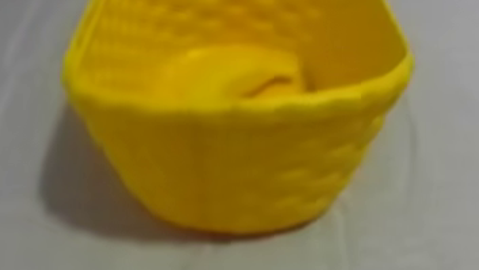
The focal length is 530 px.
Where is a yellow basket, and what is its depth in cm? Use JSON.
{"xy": [239, 60], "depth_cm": 45.0}
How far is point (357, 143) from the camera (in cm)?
28.2
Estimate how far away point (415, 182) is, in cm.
35.9
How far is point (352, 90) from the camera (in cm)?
24.9
